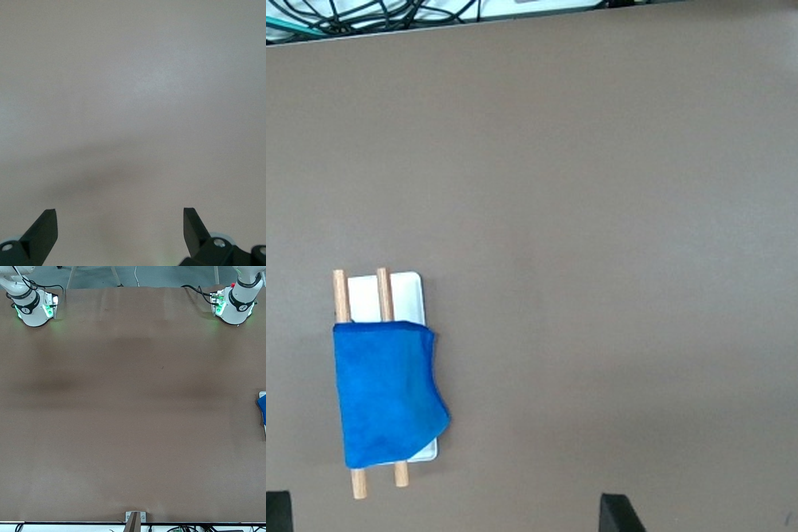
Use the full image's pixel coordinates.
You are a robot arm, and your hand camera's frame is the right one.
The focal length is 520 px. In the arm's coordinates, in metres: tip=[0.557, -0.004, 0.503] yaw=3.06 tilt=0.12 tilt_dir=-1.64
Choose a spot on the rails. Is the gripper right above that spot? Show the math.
Rails: at (359, 482)
Where the gripper would land: (472, 387)
Gap right in the picture ≈ -0.120 m
Gap up in the picture ≈ -0.088 m
Picture right, in the arm's axes = (cos(yaw), sin(yaw)) = (cos(3.06), sin(3.06)) = (-0.997, 0.082)
Picture up, in the arm's axes = (-sin(yaw), cos(yaw)) = (-0.082, -0.997)
Move = gap right × picture right + gap up × picture up = -0.120 × (-0.997, 0.082) + (-0.088) × (-0.082, -0.997) = (0.127, 0.078) m
Goal = tip + move = (0.557, -0.004) + (0.127, 0.078) = (0.684, 0.074) m
Distance to move = √(0.127² + 0.078²) = 0.149 m
Lined up (within 0.02 m)? 0.149 ≥ 0.02, so no
